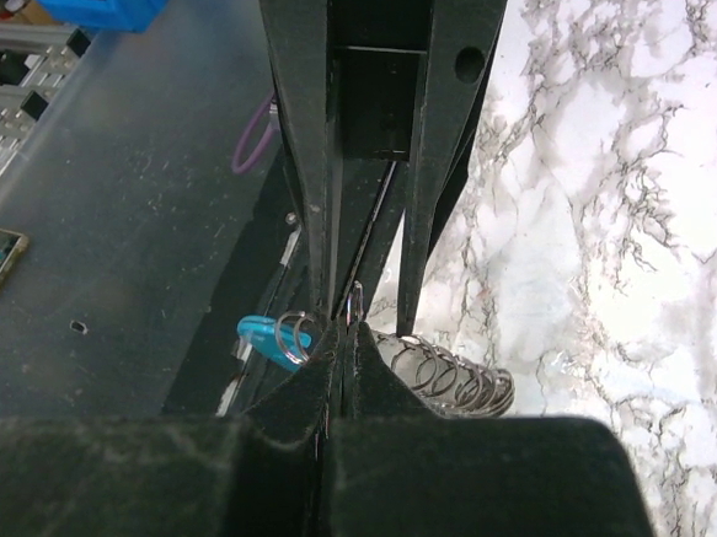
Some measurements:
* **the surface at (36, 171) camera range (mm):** 620
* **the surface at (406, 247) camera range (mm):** 147
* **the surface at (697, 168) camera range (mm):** 402
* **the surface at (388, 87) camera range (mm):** 168
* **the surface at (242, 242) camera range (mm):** 487
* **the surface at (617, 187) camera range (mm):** 414
